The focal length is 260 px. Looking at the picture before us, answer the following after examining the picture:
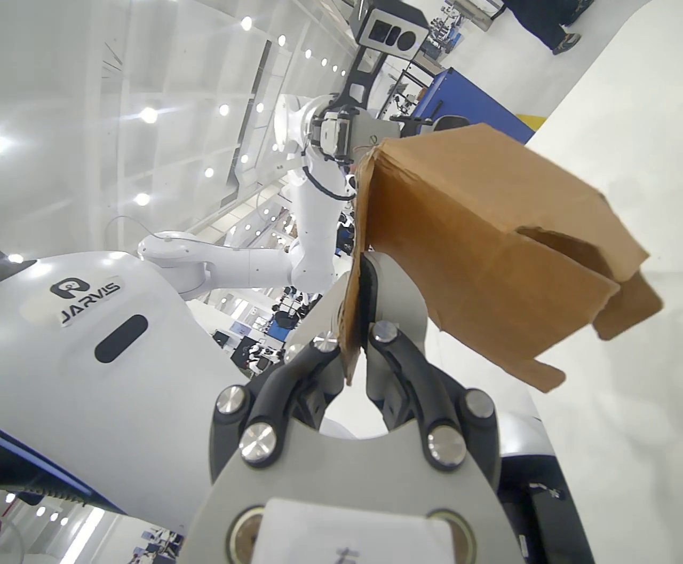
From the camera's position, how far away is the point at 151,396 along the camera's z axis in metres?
0.276

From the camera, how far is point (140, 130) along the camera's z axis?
11.305ft

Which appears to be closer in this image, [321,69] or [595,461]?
[595,461]

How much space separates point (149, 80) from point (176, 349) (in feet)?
15.231

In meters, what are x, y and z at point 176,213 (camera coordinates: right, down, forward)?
(-3.414, -1.109, 4.852)

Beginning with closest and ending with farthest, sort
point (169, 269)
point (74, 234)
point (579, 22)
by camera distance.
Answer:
point (169, 269), point (579, 22), point (74, 234)

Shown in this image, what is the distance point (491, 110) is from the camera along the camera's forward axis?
117.5 cm

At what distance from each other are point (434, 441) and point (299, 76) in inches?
277.10

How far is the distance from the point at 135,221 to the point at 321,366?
5.495m

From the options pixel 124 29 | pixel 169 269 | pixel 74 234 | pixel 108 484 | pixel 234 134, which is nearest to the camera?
pixel 108 484

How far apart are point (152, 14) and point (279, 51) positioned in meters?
2.581

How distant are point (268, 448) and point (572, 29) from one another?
3.308 meters

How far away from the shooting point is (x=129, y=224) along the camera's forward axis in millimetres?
4025

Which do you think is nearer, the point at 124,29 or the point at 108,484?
the point at 108,484

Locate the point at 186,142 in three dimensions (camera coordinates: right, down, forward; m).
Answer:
(-2.842, -2.213, 4.234)

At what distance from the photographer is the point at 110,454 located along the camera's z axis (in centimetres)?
23.4

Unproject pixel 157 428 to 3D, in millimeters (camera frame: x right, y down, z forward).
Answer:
(-221, 179, 271)

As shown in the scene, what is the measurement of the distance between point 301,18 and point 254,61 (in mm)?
1343

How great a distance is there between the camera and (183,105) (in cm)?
381.6

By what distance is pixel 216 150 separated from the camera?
192.96 inches

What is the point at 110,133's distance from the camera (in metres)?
3.119

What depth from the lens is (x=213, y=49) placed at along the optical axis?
3.709 m

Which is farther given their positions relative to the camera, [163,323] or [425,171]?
[163,323]
